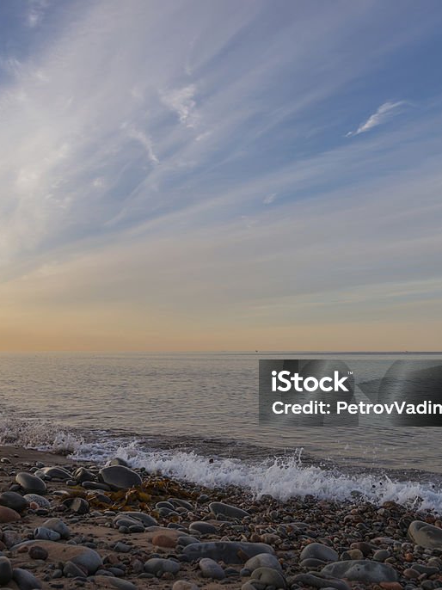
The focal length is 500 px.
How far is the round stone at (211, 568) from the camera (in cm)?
533.6
